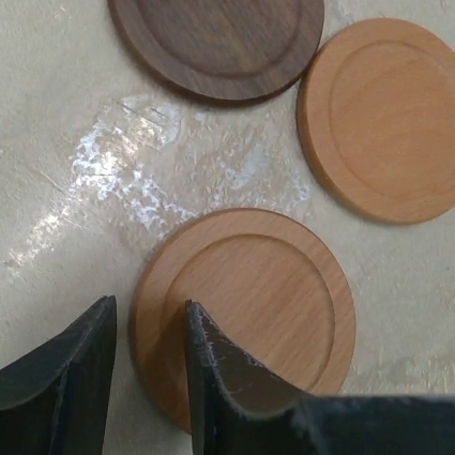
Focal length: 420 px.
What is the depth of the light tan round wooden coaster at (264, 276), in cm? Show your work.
Physical span ≈ 9.0 cm
Opposite edges: (129, 341), (347, 283)
Span in the image = √((347 - 129)² + (341 - 283)²) = 226 px
Distance = focal length · physical span / span in the image = 420 · 9.0 / 226 = 16.7 cm
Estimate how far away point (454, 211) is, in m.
0.189
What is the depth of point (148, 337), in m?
0.150
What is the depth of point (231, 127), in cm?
16.8
